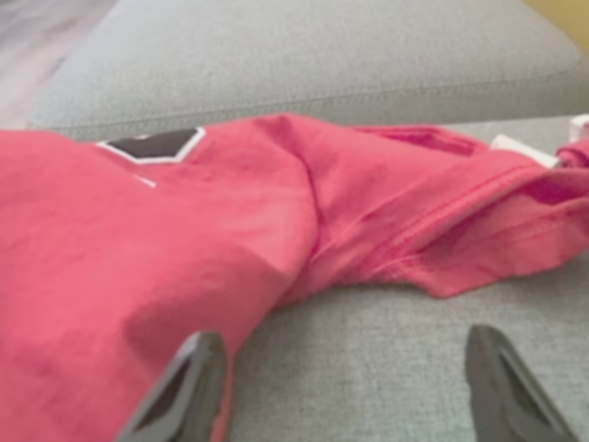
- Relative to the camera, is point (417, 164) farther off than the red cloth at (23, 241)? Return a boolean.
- true
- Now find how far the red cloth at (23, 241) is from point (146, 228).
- 30mm
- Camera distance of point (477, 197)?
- 194mm
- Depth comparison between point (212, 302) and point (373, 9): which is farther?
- point (373, 9)
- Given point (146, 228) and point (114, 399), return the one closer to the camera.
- point (114, 399)
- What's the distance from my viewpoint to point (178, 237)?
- 156mm
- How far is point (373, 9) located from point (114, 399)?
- 585mm
